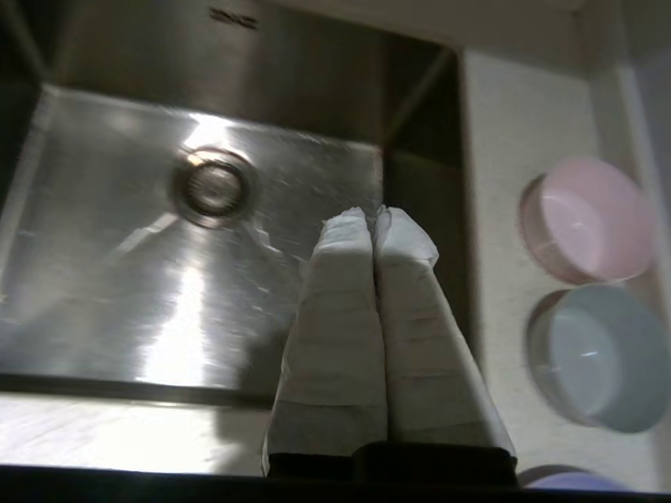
I need the actual distance from the plate at [562, 479] to the spot at [131, 198], not the on-screen one. Answer in cm. Digits only. -> 55.7
does the spot at [572, 479] exceed 18 cm in distance from the camera -> yep
The spot at [187, 458] is how far from the camera, in cm? Digits only. -> 30.7
Estimate the camera's range to the plate at [562, 479]. Answer in cm. Digits only. -> 35.1
More than 90 cm between the camera and the spot at [15, 336]? -> nope
Of the spot at [393, 197] and the spot at [63, 443], which lies nearer to the camera? -> spot at [63, 443]
What's the distance from my viewpoint to the spot at [131, 198], in cm? Digits only. -> 58.2
